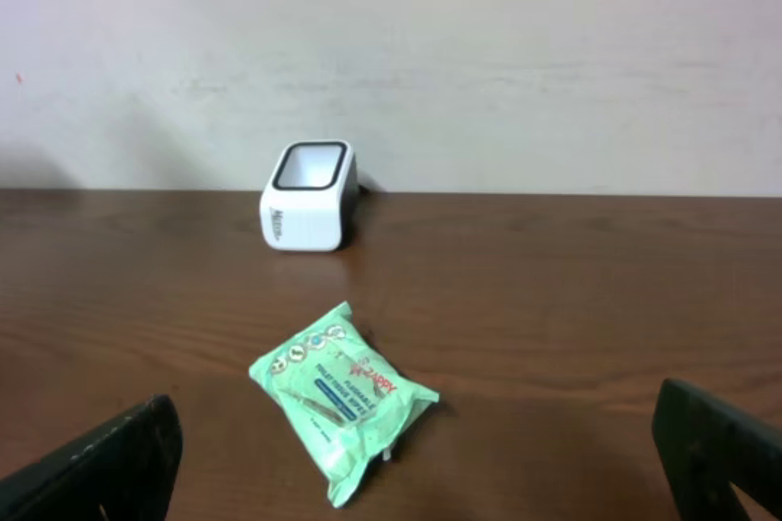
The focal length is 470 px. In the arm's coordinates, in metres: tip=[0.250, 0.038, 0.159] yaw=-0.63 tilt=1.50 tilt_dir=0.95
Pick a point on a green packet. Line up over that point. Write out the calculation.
Green packet: pixel (351, 404)
Spot straight below the gripper: below the picture
Offset right in the picture ≈ -0.044 m
Offset up in the picture ≈ 0.135 m
Picture right, in the arm's axes = (cos(yaw), sin(yaw)) = (cos(-0.63), sin(-0.63)) = (0.808, -0.589)
Picture up, in the arm's axes = (-sin(yaw), cos(yaw)) = (0.589, 0.808)
Move = offset right * picture right + offset up * picture up = -0.044 * (0.808, -0.589) + 0.135 * (0.589, 0.808) = (0.044, 0.135) m
New position = tip + move = (0.250, 0.038) + (0.044, 0.135) = (0.294, 0.173) m
Length of the move = sqrt(0.044^2 + 0.135^2) = 0.142 m
Lined up already (within 0.02 m)? 0.142 >= 0.02, so no
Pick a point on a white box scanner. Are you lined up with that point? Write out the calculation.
White box scanner: pixel (313, 187)
Spot straight below the gripper: below the picture
Offset right in the picture ≈ -0.106 m
Offset up in the picture ≈ 0.390 m
Picture right, in the arm's axes = (cos(yaw), sin(yaw)) = (cos(-0.63), sin(-0.63)) = (0.808, -0.589)
Picture up, in the arm's axes = (-sin(yaw), cos(yaw)) = (0.589, 0.808)
Move = offset right * picture right + offset up * picture up = -0.106 * (0.808, -0.589) + 0.390 * (0.589, 0.808) = (0.144, 0.378) m
New position = tip + move = (0.250, 0.038) + (0.144, 0.378) = (0.394, 0.416) m
Length of the move = sqrt(0.144^2 + 0.378^2) = 0.404 m
Lined up (within 0.02 m)? 0.404 >= 0.02, so no
